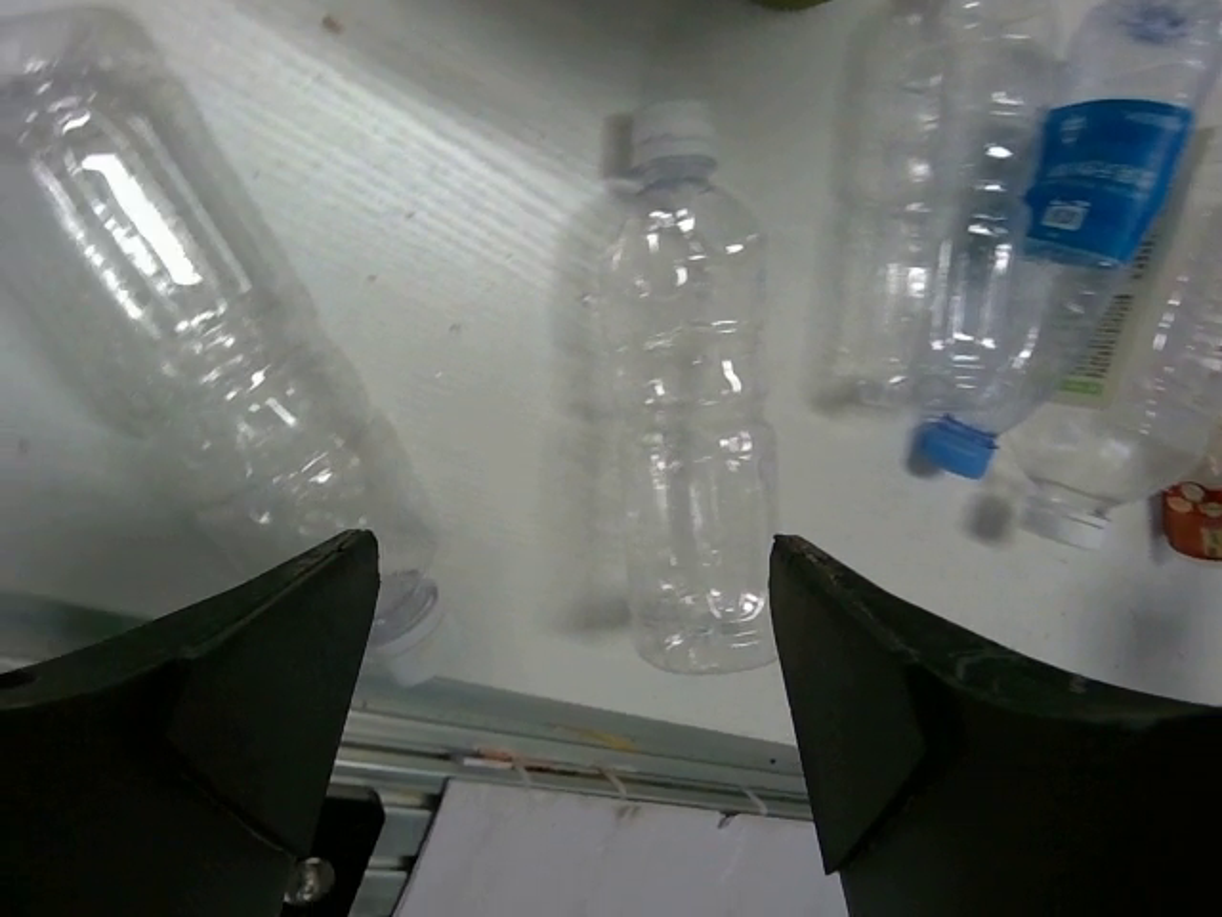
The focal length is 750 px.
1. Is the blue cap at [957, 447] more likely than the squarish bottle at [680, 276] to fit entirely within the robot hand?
yes
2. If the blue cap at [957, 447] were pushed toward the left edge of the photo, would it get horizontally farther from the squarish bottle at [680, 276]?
no
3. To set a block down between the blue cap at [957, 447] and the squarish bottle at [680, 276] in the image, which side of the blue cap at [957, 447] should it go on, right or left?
left
